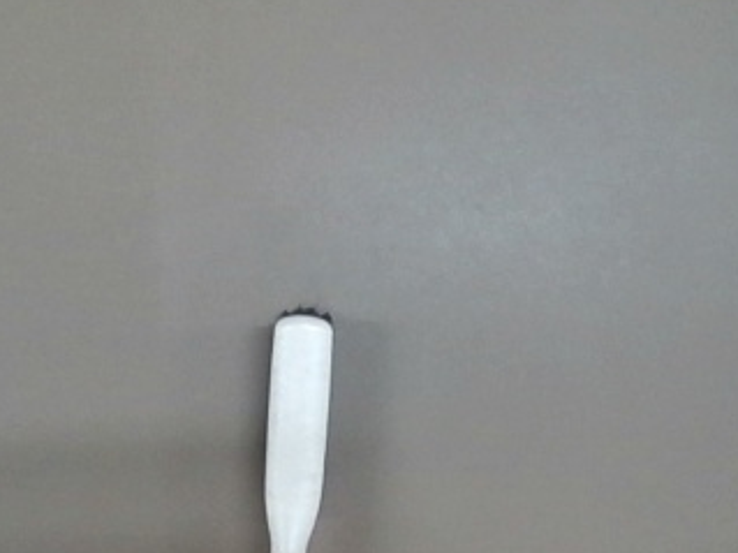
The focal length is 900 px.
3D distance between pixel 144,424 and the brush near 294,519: 13.2 cm
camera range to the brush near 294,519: 57.4 cm
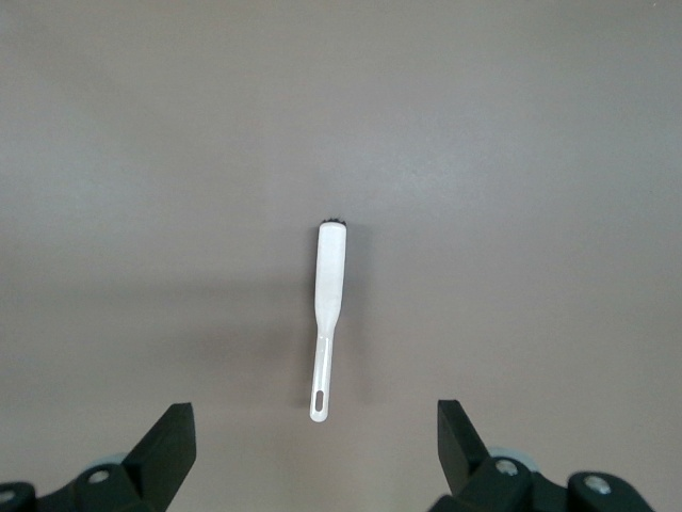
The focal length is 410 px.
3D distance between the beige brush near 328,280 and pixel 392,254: 11.1 cm
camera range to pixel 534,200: 61.8 cm
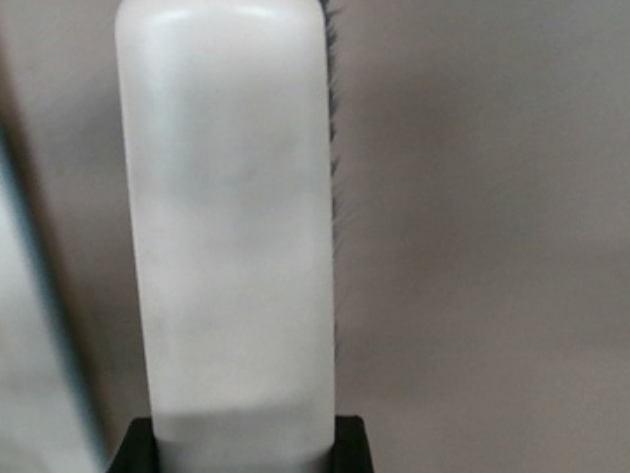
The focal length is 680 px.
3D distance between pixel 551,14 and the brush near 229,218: 12.5 cm
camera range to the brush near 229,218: 12.7 cm
